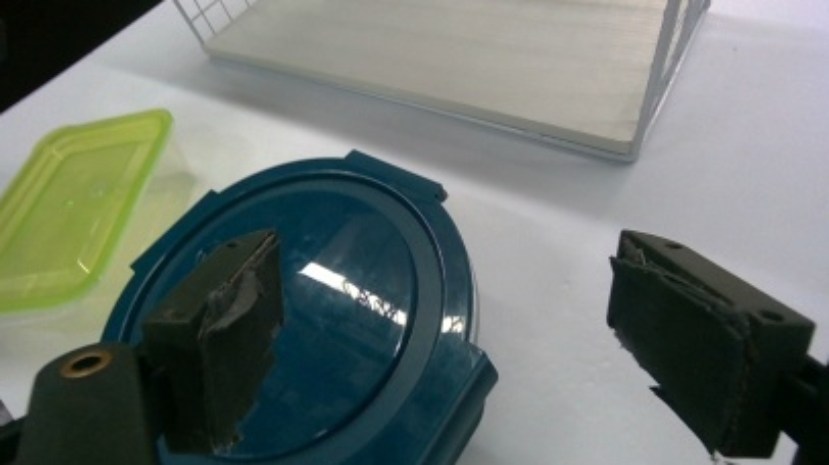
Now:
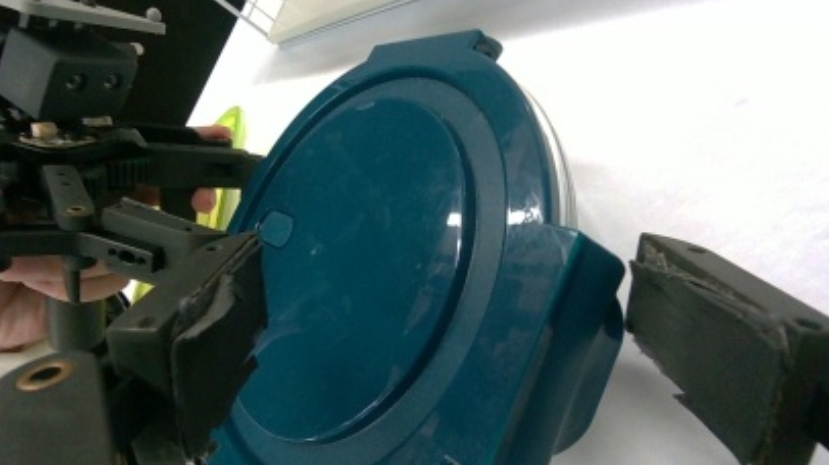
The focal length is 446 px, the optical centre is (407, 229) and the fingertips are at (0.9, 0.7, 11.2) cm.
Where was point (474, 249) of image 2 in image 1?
[410, 340]
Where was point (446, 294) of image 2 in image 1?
[383, 370]
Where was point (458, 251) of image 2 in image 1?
[397, 342]
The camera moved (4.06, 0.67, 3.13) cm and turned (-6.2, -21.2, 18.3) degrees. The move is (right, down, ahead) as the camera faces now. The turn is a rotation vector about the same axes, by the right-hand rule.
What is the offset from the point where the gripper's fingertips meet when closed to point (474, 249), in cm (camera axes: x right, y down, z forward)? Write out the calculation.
In image 1: (410, 340)
Lens distortion: small
With the camera's turn undone = (410, 340) rotated by (6.2, 21.2, -18.3) degrees = (609, 263)
Disparity in x = 609 - 474 = 135 px
Pixels from centre = 609 - 407 = 202 px
Depth = (focal length * move right - pixels from centre * move ahead) / disparity = (446 * 4.06 - 202 * 3.13) / 135 = (1810.76 - 632.26) / 135 = 1178.5 / 135 = 8.7 cm
Right of the camera = (x - centre x) * depth / focal length = (474 - 407) * 8.7 / 446 = 1.3 cm
Down from the camera = (y - centre y) * depth / focal length = (249 - 229) * 8.7 / 446 = 0.4 cm
From the fingertips = (right, down, depth) - fingertips = (1.3, 0.4, 8.7) - (0.9, 0.7, 11.2) = (0.4, -0.3, -2.5) cm
Is that point where the fingertips would close? maybe
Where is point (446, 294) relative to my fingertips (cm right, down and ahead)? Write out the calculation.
In image 1: (383, 370)
Lens distortion: small
With the camera's turn undone = (383, 370) rotated by (6.2, 21.2, -18.3) degrees = (589, 300)
Disparity in x = 589 - 446 = 143 px
Pixels from centre = 589 - 407 = 182 px
Depth = (focal length * move right - pixels from centre * move ahead) / disparity = (446 * 4.06 - 182 * 3.13) / 143 = (1810.76 - 569.66) / 143 = 1241.1 / 143 = 8.7 cm
Right of the camera = (x - centre x) * depth / focal length = (446 - 407) * 8.7 / 446 = 0.8 cm
Down from the camera = (y - centre y) * depth / focal length = (294 - 229) * 8.7 / 446 = 1.3 cm
From the fingertips = (right, down, depth) - fingertips = (0.8, 1.3, 8.7) - (0.9, 0.7, 11.2) = (-0.1, 0.6, -2.5) cm
Is that point where the fingertips would close? maybe
